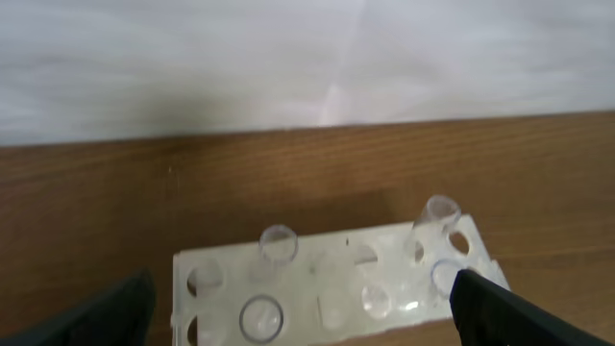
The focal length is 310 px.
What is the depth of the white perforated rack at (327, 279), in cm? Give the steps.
Real span ≈ 18.7 cm
Edge pixels: (173, 307), (498, 266)
Apparent span = √((498 − 173)² + (307 − 266)²) = 328 px
Depth = focal length × real span ÷ apparent span = 310 × 18.7 ÷ 328 = 17.7 cm
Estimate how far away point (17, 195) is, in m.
0.250
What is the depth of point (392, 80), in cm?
28.9
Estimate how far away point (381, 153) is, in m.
0.326
